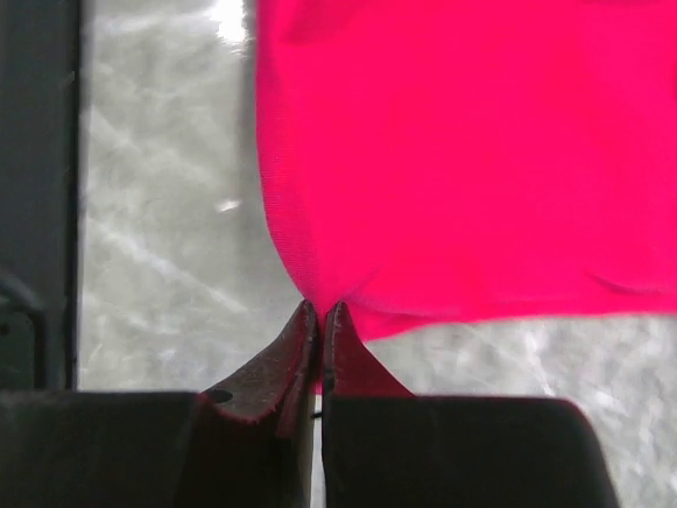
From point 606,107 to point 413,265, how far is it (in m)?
0.116

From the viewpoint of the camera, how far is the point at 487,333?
0.248 m

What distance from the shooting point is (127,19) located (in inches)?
8.28

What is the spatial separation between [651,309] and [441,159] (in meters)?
0.142

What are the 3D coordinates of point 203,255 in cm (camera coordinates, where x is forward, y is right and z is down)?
(23.7, -7.0, 0.1)

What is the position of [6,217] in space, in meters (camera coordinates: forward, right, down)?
(0.229, -0.167, -0.018)

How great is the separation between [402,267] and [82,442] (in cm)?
20.0

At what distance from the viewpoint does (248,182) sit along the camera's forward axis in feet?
0.748

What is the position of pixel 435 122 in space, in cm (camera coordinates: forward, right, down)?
(21.3, 4.5, -6.1)

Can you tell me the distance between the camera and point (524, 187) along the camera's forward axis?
0.219m

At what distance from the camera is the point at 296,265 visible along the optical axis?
0.229 m

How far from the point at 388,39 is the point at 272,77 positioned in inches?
2.18

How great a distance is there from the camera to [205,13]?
21.0cm

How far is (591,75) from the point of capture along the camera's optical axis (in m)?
0.209

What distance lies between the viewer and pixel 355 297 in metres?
0.227

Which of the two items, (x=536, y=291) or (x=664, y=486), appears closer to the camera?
(x=536, y=291)

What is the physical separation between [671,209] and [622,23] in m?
0.091

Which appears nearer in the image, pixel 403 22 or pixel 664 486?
pixel 403 22

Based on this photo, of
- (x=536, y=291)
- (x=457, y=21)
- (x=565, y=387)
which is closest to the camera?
(x=457, y=21)

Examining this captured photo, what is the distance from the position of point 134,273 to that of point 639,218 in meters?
0.255

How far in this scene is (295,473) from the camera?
0.205ft

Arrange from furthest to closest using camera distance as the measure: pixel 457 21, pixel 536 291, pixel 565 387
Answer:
pixel 565 387 > pixel 536 291 > pixel 457 21

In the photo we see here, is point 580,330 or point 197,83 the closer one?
point 197,83
